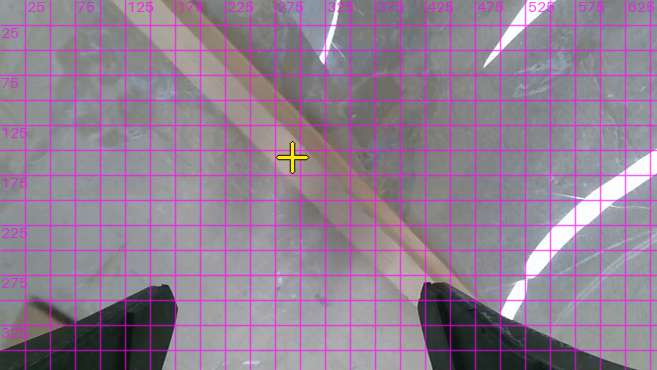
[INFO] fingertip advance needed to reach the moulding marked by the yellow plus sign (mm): 69
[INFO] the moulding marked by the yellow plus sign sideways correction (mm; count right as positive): -5
